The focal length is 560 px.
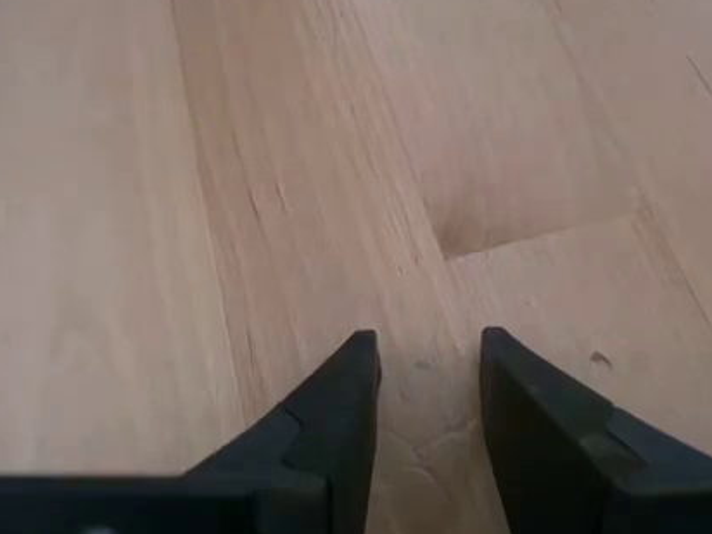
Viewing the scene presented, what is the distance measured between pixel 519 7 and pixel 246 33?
72mm

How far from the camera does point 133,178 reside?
13.3 cm

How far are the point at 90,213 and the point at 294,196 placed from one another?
0.153ft

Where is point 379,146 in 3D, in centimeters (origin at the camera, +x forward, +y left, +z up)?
(13.1, -0.6, 2.8)

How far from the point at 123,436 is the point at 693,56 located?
6.24 inches

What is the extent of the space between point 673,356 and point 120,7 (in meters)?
0.159

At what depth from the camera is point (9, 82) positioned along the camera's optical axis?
14.7 cm

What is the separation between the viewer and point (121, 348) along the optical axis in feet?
0.384

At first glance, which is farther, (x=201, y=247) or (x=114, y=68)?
(x=114, y=68)

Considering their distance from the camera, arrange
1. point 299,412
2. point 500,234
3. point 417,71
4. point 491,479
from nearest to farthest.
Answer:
point 299,412
point 491,479
point 500,234
point 417,71

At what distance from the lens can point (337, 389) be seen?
0.266ft

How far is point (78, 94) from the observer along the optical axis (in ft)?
0.474

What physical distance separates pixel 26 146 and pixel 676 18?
0.168m

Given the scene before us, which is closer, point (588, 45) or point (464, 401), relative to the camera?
point (464, 401)

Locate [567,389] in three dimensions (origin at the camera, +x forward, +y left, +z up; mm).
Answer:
(81, -31, -18)

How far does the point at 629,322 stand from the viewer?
0.109 metres

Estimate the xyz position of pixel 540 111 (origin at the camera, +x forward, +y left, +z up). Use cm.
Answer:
(13.3, -4.4, 3.7)

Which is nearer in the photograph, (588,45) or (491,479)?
(491,479)

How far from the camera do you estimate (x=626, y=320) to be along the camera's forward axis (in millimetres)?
110

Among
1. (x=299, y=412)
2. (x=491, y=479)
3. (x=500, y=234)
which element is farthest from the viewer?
(x=500, y=234)

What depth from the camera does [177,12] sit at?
0.501 feet

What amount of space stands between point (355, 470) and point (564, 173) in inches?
3.26

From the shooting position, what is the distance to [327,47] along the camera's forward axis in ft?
0.478
